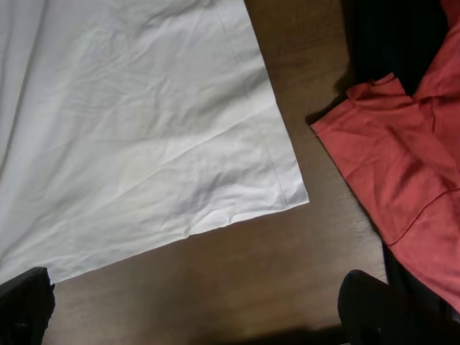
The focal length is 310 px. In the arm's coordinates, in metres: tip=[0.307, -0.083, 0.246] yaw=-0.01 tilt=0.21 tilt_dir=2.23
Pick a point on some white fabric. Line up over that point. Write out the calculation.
White fabric: pixel (90, 142)
Spot straight below the gripper: (227, 143)
Offset right in the image: about -0.158 m
Offset up in the image: about -0.004 m
Image right, in the arm's axes = (cos(yaw), sin(yaw)) = (cos(-0.01), sin(-0.01)) = (1.000, -0.010)
Image up, in the arm's axes = (-sin(yaw), cos(yaw)) = (0.010, 1.000)
Move = offset right * image right + offset up * image up = -0.158 * (1.000, -0.010) + (-0.004) * (0.010, 1.000) = (-0.158, -0.002) m
Goal = tip + move = (0.307, -0.083) + (-0.158, -0.002) = (0.149, -0.085) m
Length of the move = sqrt((-0.158)^2 + (-0.002)^2) = 0.158 m
Lined up already (within 0.02 m)? 0.158 >= 0.02, so no
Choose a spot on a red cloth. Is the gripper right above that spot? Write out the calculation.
Red cloth: pixel (416, 148)
Spot straight below the gripper: (227, 143)
Offset right in the image: about 0.173 m
Offset up in the image: about 0.007 m
Image right, in the arm's axes = (cos(yaw), sin(yaw)) = (cos(-0.01), sin(-0.01)) = (1.000, -0.010)
Image up, in the arm's axes = (-sin(yaw), cos(yaw)) = (0.010, 1.000)
Move = offset right * image right + offset up * image up = 0.173 * (1.000, -0.010) + 0.007 * (0.010, 1.000) = (0.173, 0.005) m
Goal = tip + move = (0.307, -0.083) + (0.173, 0.005) = (0.480, -0.078) m
Length of the move = sqrt(0.173^2 + 0.005^2) = 0.173 m
Lined up (within 0.02 m)? 0.173 >= 0.02, so no
